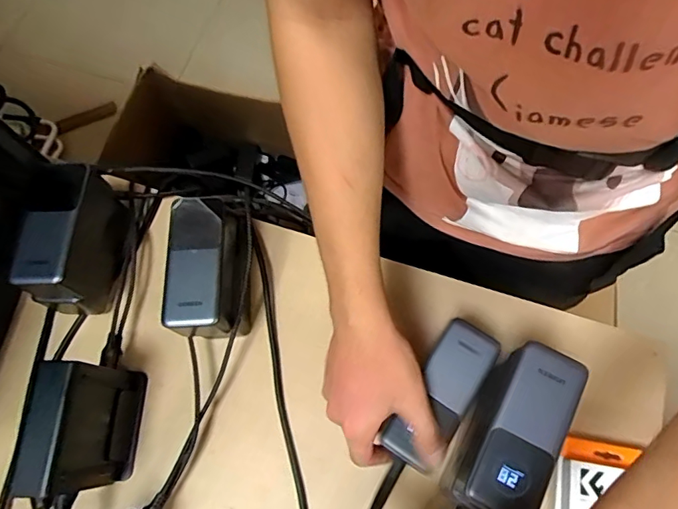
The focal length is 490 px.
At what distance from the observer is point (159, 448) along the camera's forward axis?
52.4 centimetres

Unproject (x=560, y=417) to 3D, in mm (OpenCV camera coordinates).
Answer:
(167, 123, 360)

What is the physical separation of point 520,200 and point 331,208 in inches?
5.94

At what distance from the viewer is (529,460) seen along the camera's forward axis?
13.84 inches

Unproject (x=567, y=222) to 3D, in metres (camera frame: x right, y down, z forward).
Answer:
(0.204, -0.029, 0.426)

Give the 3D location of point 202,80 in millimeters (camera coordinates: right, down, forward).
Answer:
(-477, -614, 1779)

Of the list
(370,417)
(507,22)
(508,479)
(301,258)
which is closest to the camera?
(507,22)

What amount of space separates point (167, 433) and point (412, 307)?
28.9cm

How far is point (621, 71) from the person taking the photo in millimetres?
225

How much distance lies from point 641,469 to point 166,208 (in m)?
0.545

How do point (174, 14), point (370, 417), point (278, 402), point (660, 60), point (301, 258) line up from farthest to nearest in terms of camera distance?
point (174, 14) → point (301, 258) → point (278, 402) → point (370, 417) → point (660, 60)

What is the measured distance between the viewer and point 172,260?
48.0 cm

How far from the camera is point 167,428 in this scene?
1.741 feet

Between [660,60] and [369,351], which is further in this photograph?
[369,351]

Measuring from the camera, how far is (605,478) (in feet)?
1.431

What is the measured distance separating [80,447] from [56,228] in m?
0.203

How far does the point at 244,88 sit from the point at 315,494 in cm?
173.3

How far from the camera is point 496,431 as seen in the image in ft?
1.191

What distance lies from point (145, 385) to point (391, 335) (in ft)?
1.003

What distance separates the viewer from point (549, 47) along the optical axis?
23.8cm

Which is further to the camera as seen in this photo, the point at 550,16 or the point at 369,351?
the point at 369,351

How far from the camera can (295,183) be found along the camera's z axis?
137.7 cm
